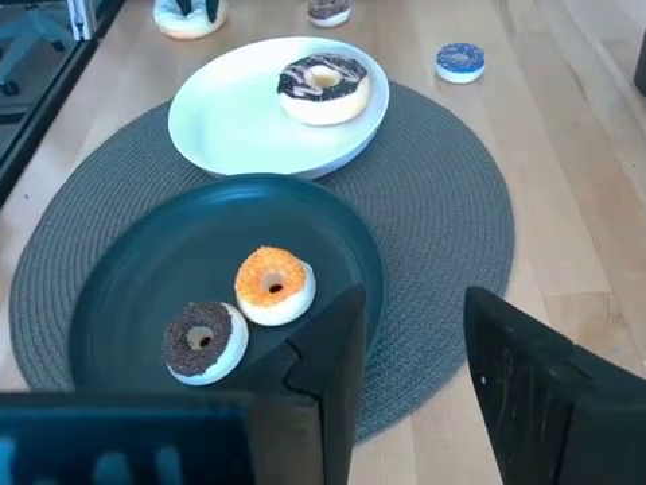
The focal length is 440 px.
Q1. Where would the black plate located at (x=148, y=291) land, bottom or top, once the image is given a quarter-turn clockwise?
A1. top

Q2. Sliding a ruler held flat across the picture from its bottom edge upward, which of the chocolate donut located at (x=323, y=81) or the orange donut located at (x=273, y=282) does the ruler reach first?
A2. the orange donut

